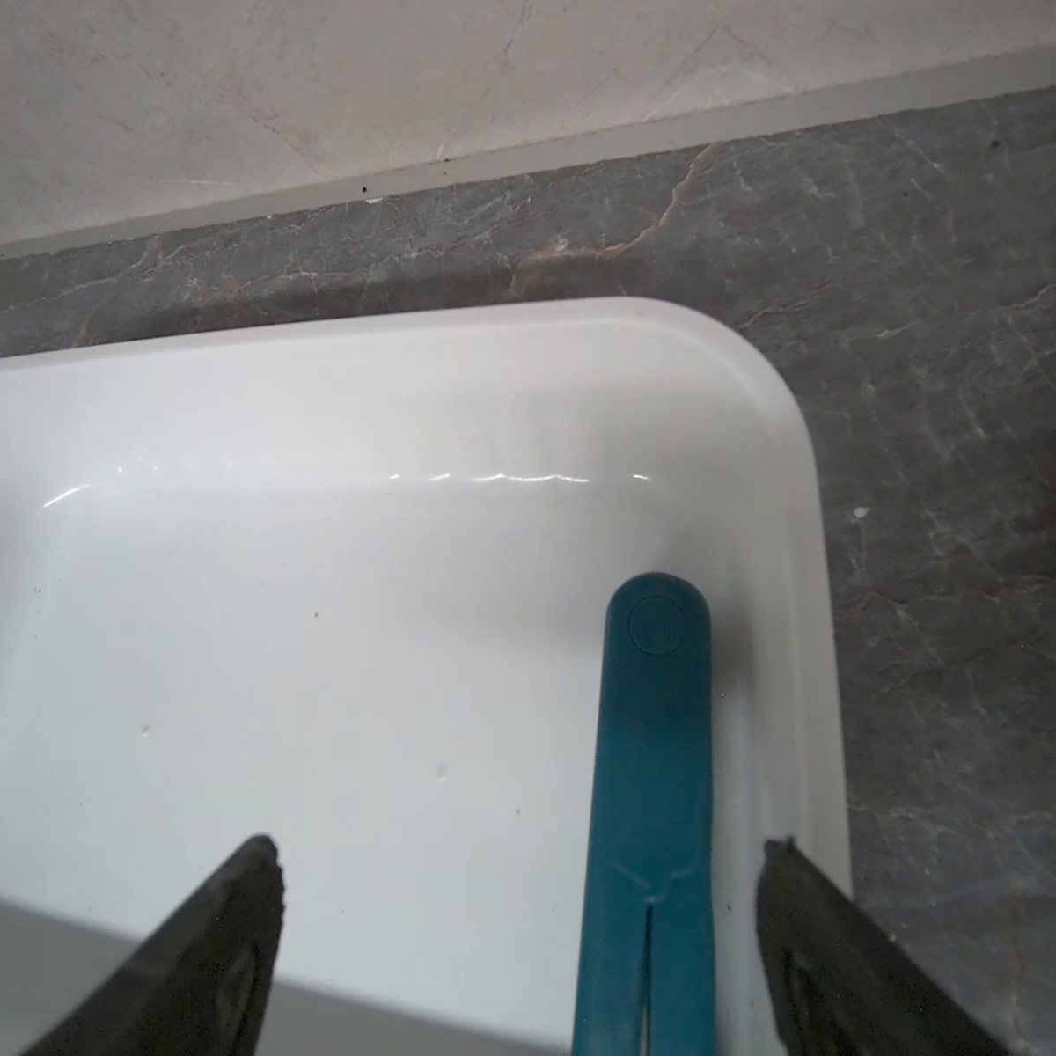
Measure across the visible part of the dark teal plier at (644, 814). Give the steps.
Actual span ≈ 3.2 cm
Endpoints: (591, 814), (711, 814)
Apparent span = 711 - 591 = 120 px
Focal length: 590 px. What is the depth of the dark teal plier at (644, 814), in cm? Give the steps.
Distance from the camera = focal length · actual span / apparent span = 590 · 3.2 / 120 = 15.7 cm
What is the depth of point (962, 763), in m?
0.17
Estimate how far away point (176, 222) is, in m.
0.34
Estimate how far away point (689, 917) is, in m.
0.15
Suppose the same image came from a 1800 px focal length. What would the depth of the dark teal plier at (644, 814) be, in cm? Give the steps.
Distance from the camera = focal length · actual span / apparent span = 1800 · 3.2 / 120 = 48.0 cm
